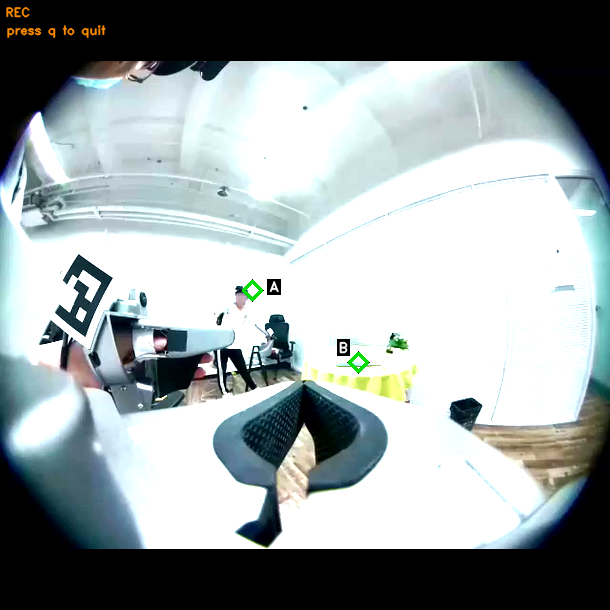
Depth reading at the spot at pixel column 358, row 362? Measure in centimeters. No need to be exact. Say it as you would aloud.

ninety-six centimetres

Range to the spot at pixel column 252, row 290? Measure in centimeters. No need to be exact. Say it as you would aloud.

two hundred eighty-two centimetres

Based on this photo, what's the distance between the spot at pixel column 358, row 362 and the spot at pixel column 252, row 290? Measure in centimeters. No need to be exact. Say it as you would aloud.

two hundred forty-eight centimetres

